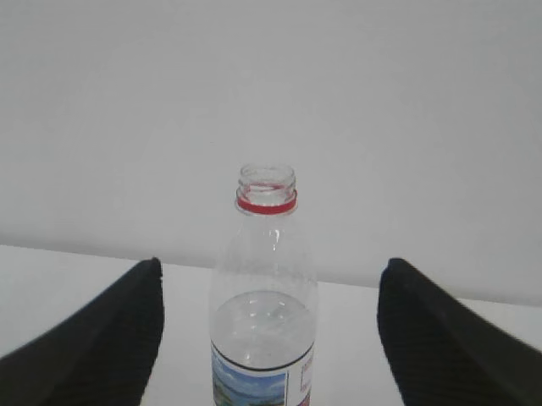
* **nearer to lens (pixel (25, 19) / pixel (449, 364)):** Pixel (449, 364)
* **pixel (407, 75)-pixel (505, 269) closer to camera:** Pixel (407, 75)
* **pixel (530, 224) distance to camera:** 457 millimetres
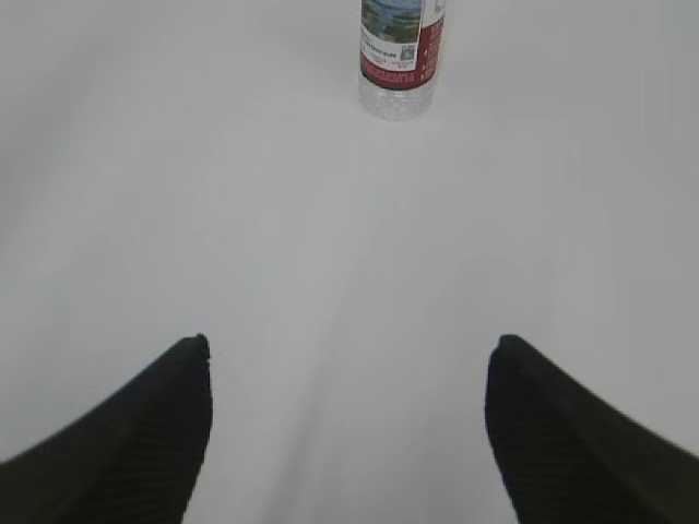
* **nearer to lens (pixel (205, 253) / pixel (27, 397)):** Pixel (27, 397)
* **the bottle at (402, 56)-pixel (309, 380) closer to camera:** Pixel (309, 380)
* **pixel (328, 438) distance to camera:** 313 millimetres
